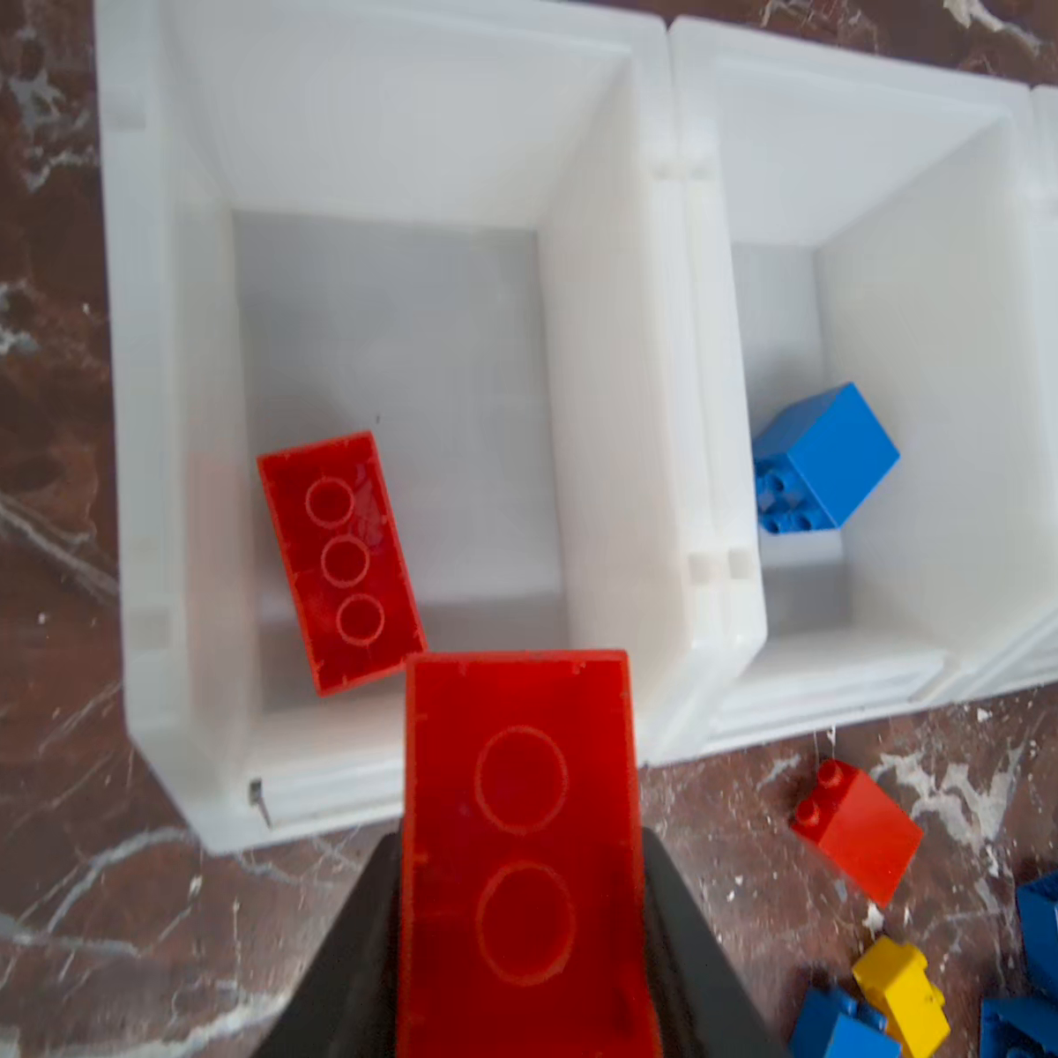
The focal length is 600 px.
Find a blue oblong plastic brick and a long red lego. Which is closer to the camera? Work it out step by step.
Blue oblong plastic brick: at (1010, 1023), depth ≈ 23.9 cm
Long red lego: at (522, 979), depth ≈ 7.3 cm
Depths: 7.3 < 23.9
Answer: long red lego
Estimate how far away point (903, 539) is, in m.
0.215
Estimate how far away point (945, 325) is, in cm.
19.5
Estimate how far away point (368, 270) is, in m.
0.195
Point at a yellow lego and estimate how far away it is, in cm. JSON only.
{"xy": [892, 982], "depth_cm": 22.0}
